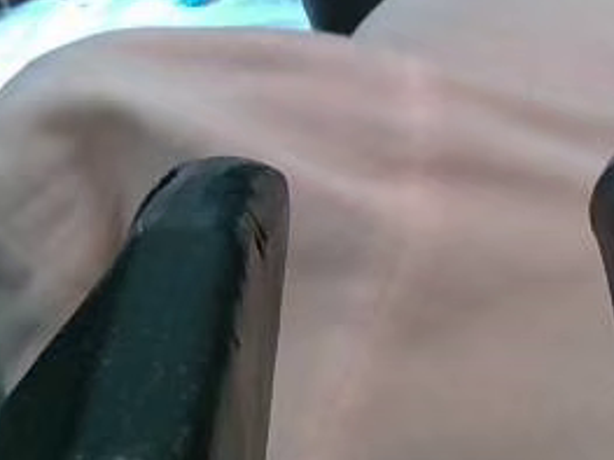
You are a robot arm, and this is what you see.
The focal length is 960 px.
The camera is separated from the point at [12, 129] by 8.0 inches.
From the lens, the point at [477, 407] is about 7.2 inches away.
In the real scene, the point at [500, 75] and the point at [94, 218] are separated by 3.9 inches, point to point.
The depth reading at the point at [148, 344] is 2.6 inches.
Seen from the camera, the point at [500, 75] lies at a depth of 8.8 inches.
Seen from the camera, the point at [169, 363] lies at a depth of 2.6 inches.
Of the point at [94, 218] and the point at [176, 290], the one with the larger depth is the point at [94, 218].
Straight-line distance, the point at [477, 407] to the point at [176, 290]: 4.8 inches.
